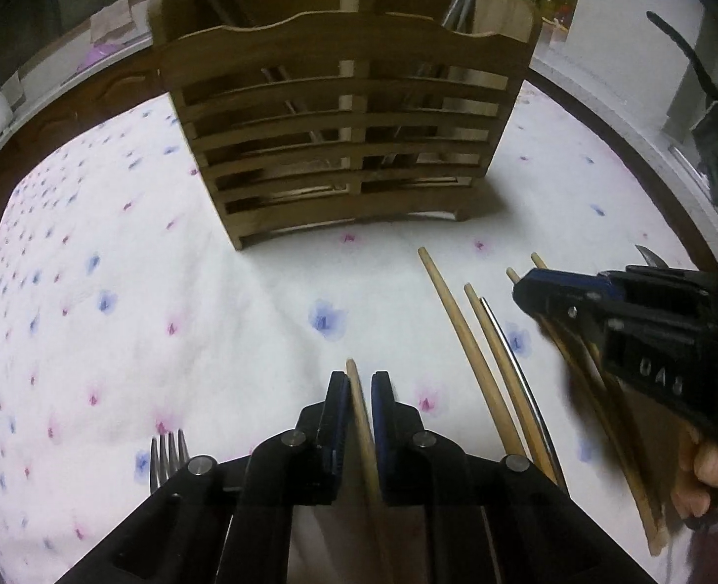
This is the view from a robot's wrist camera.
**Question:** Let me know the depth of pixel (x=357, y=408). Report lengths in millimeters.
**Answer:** 120 mm from the camera.

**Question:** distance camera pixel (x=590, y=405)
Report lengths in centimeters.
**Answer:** Depth: 12.0 cm.

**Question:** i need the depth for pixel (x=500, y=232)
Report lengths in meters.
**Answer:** 0.176 m from the camera.

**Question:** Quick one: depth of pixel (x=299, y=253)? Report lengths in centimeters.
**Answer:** 15.8 cm, roughly.

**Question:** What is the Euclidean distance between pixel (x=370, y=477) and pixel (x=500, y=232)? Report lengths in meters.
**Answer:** 0.158 m or so.

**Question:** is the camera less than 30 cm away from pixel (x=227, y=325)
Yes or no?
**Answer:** Yes

